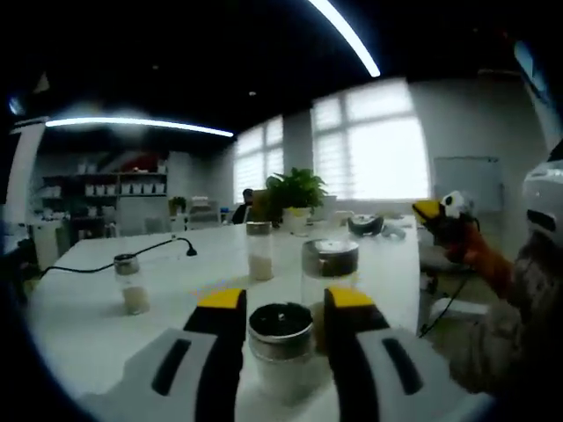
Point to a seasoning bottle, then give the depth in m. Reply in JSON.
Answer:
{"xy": [281, 332], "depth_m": 0.086}

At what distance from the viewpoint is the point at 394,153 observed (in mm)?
2033

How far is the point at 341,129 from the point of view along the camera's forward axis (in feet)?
8.250

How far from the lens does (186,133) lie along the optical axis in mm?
4166

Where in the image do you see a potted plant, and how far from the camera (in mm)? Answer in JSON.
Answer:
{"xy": [295, 189], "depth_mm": 1046}

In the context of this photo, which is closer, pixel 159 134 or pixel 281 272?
pixel 281 272

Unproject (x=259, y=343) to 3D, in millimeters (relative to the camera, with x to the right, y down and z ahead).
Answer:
(-15, 78, 85)

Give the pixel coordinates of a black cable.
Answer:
[192, 251]

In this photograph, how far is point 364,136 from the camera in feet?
7.516

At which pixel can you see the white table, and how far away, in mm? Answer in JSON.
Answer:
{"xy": [176, 281], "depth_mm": 322}

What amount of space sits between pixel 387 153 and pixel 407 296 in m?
2.354

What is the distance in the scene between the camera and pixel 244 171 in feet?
13.606

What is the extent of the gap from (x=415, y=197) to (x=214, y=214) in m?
2.589

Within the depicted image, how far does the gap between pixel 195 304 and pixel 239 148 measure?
4469 millimetres

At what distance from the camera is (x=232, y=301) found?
9.4 cm

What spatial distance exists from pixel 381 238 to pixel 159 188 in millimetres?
5093

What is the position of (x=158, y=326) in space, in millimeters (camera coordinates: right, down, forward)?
(-175, 162, 167)

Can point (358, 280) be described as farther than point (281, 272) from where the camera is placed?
No

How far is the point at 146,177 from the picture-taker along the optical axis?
3791mm

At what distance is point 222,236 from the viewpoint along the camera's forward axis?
89.3cm
